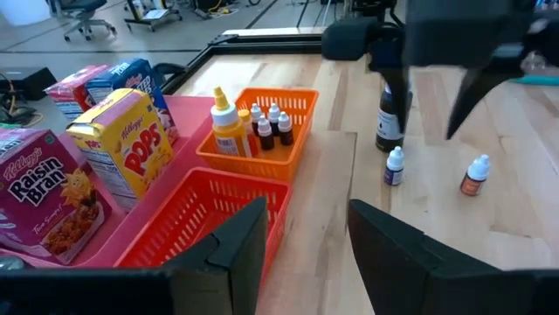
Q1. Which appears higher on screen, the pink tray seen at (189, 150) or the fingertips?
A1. the pink tray seen at (189, 150)

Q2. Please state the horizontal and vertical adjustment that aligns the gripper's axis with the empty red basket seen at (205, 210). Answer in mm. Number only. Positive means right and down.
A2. -95, 103

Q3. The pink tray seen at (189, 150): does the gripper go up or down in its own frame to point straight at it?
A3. down

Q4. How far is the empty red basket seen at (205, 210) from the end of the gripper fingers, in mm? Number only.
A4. 227

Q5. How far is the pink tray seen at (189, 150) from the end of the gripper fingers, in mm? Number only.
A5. 234

